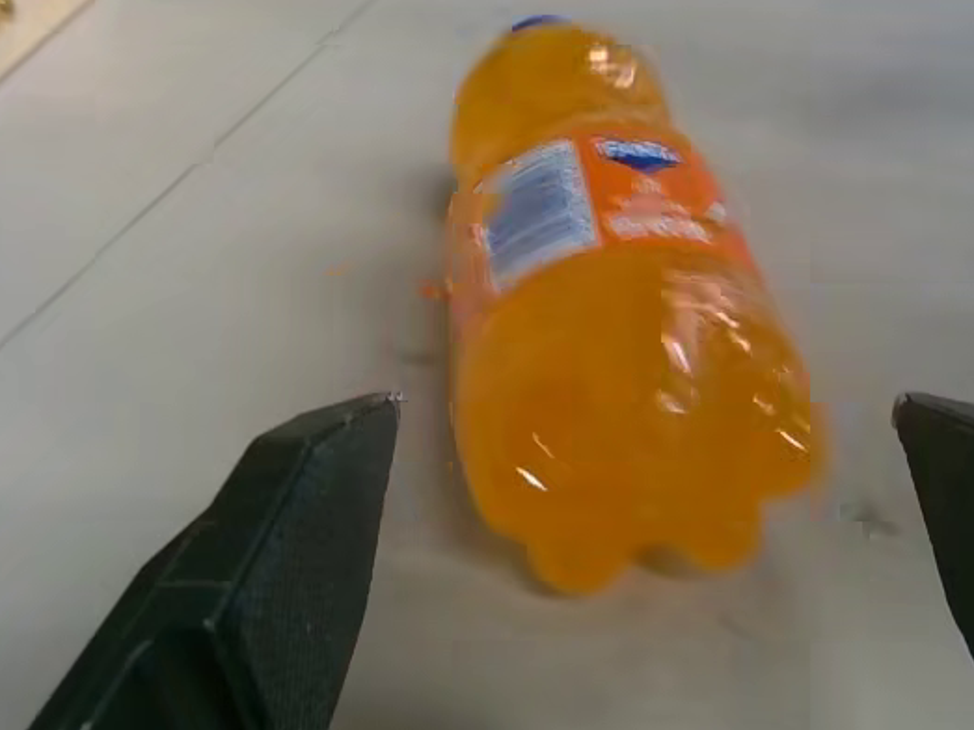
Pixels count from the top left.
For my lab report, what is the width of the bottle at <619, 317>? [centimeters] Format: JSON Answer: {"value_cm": 5.6}
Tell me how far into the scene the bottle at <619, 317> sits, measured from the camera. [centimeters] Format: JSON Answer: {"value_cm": 10.9}
